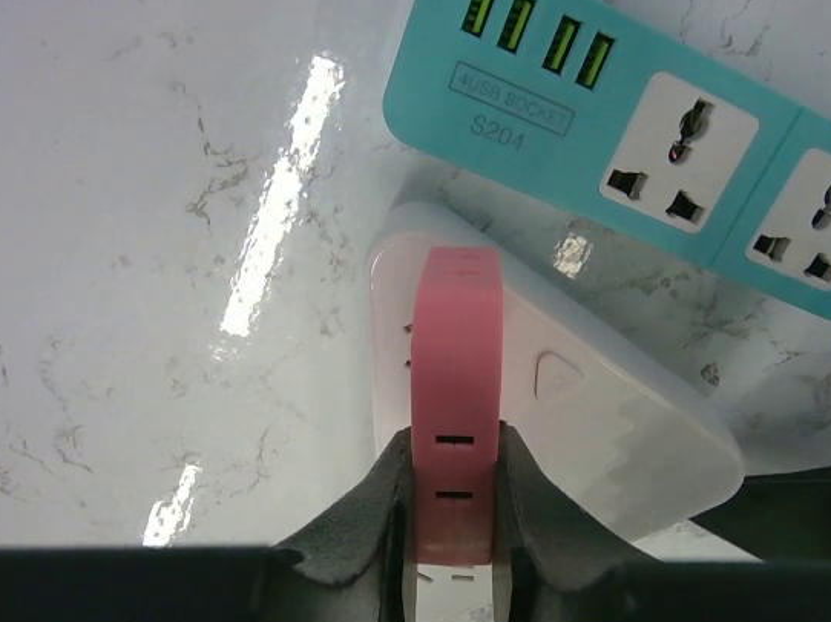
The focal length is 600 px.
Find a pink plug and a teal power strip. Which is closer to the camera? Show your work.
Pink plug: at (457, 336), depth ~ 10.7 cm
Teal power strip: at (558, 98), depth ~ 15.2 cm
Compare the depths: 10.7 < 15.2
Answer: pink plug
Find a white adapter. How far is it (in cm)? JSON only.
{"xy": [617, 431], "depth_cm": 17.7}
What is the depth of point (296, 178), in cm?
18.5
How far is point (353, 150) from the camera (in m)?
0.183
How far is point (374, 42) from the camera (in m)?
0.171
